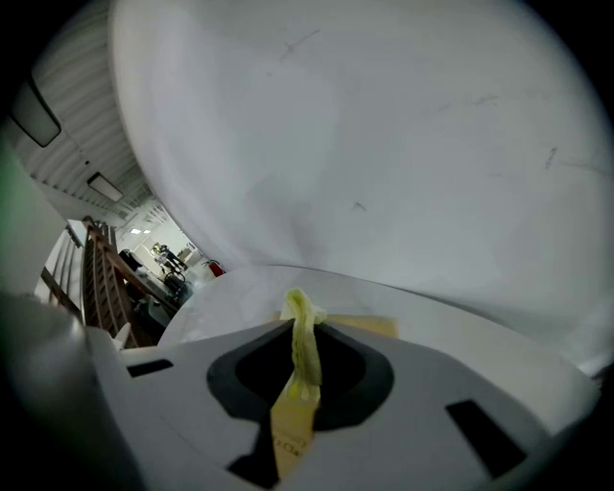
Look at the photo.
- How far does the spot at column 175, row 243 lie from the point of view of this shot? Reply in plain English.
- From where the picture was taken, the spot at column 175, row 243 is about 341.8 centimeters away.
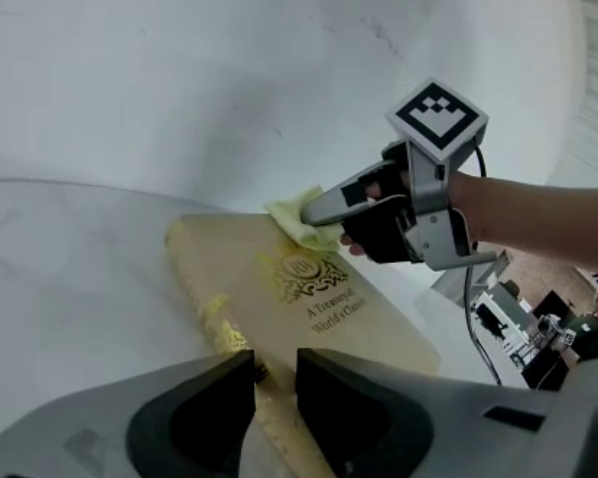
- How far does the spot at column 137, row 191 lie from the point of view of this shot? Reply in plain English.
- From where the picture was taken, the spot at column 137, row 191 is about 22.2 centimeters away.
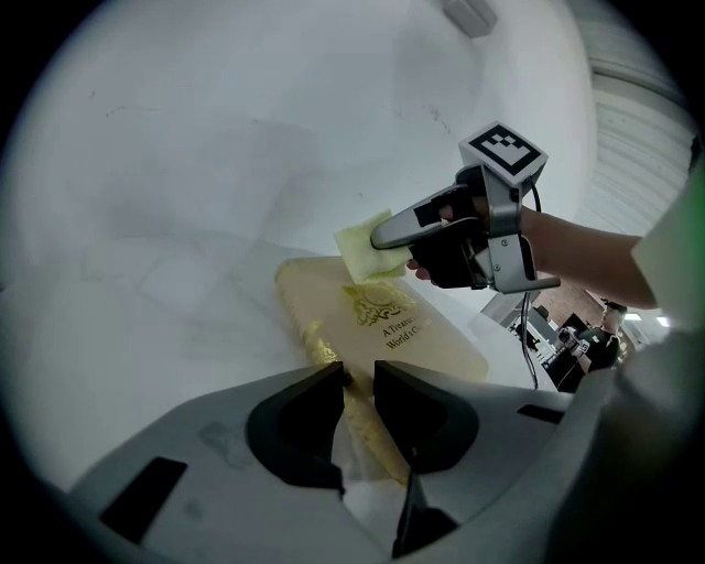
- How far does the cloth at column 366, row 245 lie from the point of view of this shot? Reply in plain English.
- From where the picture was taken, the cloth at column 366, row 245 is about 18.4 centimeters away.
